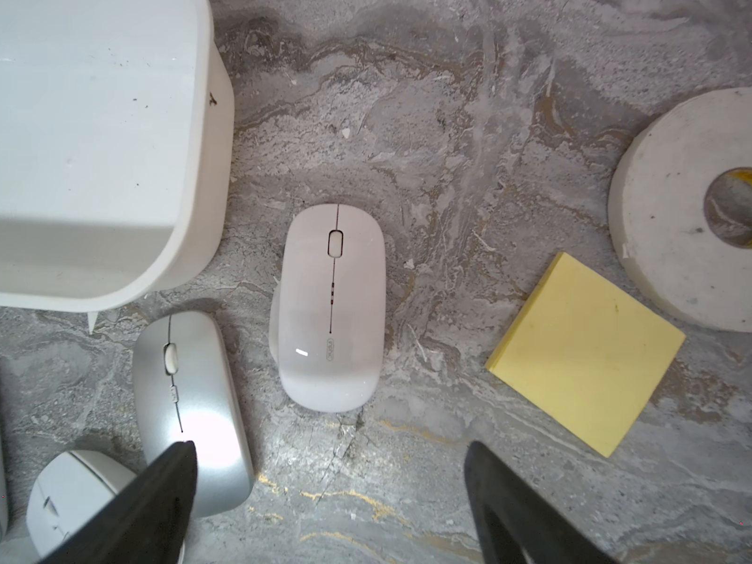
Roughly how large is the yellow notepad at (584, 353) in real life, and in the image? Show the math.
True size ≈ 7.6 cm
Edge pixels: (545, 411), (626, 293)
Size in pixels = √((626 − 545)² + (411 − 293)²) = 143 px
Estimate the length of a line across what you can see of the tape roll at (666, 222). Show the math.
True size ≈ 11.9 cm
Edge pixels: (704, 94), (704, 325)
Size in pixels = 325 − 94 = 231 px
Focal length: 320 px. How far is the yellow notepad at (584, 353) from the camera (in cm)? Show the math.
Distance = focal length × true size / size in pixels = 320 × 7.6 / 143 = 17.0 cm
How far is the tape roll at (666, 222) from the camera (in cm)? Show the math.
Distance = focal length × true size / size in pixels = 320 × 11.9 / 231 = 16.5 cm
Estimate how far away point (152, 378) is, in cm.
17.7
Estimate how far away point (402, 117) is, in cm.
19.7
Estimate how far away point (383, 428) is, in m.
0.19
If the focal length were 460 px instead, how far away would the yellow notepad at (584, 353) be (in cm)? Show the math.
Distance = focal length × true size / size in pixels = 460 × 7.6 / 143 = 24.4 cm
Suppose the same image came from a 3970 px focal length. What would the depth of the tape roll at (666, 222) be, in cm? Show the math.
Distance = focal length × true size / size in pixels = 3970 × 11.9 / 231 = 204.5 cm
